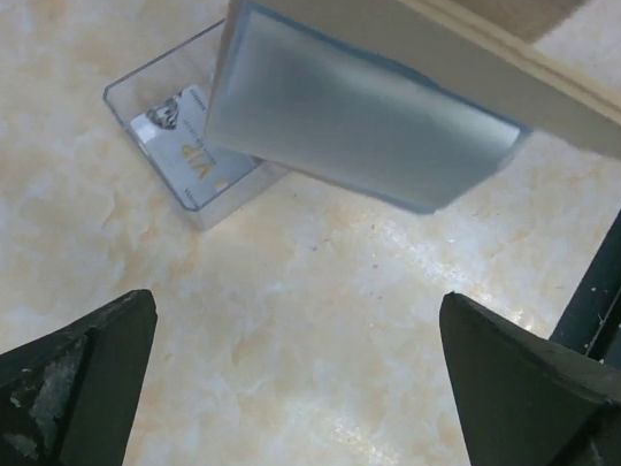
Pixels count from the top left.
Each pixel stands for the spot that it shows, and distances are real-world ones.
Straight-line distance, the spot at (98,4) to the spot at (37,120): 10.2 cm.
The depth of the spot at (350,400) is 33.5 cm.
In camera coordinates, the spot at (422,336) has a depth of 35.1 cm.
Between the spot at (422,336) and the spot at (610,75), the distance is 27.2 cm.
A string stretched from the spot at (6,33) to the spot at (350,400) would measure 36.2 cm.
